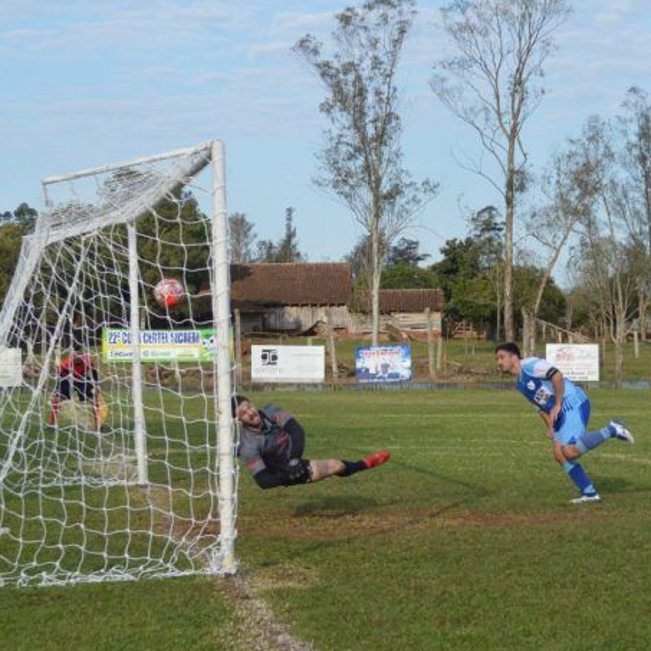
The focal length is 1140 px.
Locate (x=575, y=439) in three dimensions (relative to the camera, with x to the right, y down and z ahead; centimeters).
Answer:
(251, 114, 1145)

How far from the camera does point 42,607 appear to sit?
7426 mm

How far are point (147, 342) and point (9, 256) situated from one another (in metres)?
19.4

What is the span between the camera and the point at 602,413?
2503 centimetres

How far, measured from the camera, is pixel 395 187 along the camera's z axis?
168 feet

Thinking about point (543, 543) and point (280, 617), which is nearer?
point (280, 617)

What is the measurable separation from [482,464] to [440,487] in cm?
235

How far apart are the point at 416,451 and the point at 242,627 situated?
10276 millimetres

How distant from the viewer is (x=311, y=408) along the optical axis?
2781cm

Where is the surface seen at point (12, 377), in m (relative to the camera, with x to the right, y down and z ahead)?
(-3.17, 0.52, 11.55)

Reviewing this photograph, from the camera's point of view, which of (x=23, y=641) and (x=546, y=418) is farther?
(x=546, y=418)

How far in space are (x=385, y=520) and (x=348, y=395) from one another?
22946 mm

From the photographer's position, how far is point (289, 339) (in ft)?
160

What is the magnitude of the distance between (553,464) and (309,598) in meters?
8.03

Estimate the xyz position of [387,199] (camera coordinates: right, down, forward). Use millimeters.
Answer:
(2781, -5692, 51177)

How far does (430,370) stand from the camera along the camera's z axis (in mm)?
38949

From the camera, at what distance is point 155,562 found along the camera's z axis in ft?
29.0

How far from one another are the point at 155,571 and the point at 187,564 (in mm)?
388

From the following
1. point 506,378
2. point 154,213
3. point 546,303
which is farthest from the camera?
point 546,303

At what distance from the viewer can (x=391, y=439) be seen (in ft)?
63.2

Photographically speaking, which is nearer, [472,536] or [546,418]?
[472,536]

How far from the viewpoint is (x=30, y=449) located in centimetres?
1676

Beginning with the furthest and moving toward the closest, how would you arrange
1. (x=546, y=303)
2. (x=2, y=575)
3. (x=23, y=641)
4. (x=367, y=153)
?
(x=546, y=303), (x=367, y=153), (x=2, y=575), (x=23, y=641)
